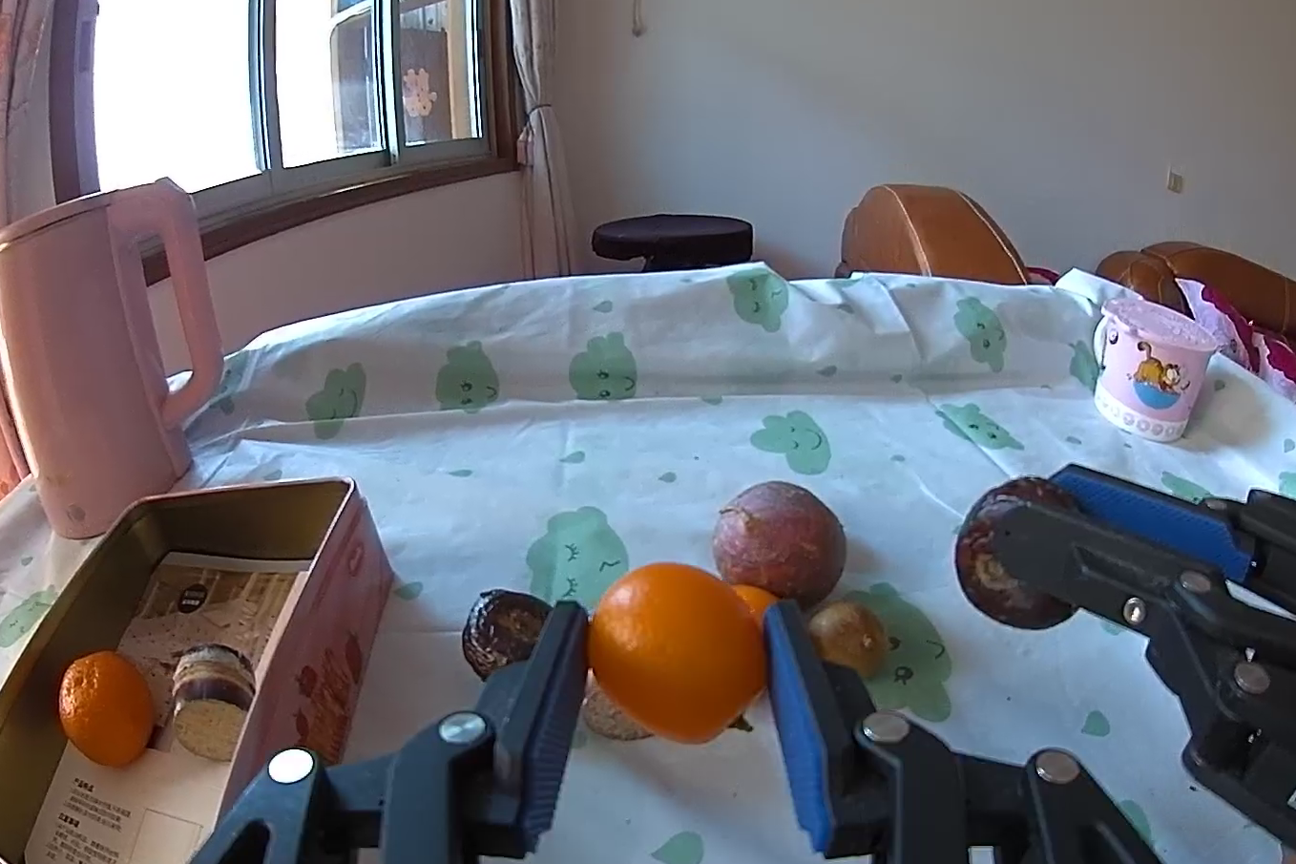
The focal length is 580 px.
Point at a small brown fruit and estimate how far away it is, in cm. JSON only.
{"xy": [848, 637], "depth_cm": 17.8}
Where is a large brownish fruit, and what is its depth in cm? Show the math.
Pixel: (778, 546)
Edges: (718, 518), (845, 563)
Span in pixels = √((845 - 718)² + (563 - 518)²) = 135 px
True span ≈ 4.8 cm
Depth = focal length × true span / span in pixels = 580 × 4.8 / 135 = 20.6 cm
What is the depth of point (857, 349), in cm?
38.3
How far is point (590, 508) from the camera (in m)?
0.27
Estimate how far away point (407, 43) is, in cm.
142.9
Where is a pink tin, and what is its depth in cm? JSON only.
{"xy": [347, 580], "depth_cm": 18.9}
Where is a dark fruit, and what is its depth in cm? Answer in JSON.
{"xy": [213, 687], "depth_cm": 13.7}
